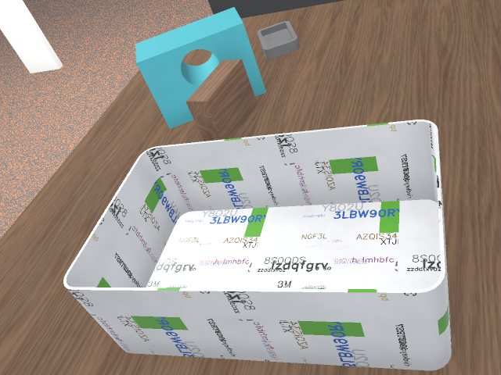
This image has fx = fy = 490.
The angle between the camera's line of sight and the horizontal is 38°.
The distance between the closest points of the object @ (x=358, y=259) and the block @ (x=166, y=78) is 19.3 cm.
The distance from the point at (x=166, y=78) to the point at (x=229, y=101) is 10.0 cm.
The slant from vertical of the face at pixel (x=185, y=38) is 90°.
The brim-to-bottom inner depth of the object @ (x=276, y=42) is 1.0 cm.
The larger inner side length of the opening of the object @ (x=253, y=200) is 27.4 cm.
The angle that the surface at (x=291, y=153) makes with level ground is 90°.
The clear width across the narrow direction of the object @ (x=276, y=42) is 4.5 cm.
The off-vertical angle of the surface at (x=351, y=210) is 90°.
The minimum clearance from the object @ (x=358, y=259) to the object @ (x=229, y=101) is 11.1 cm.
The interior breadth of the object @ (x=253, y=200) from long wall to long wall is 16.6 cm.
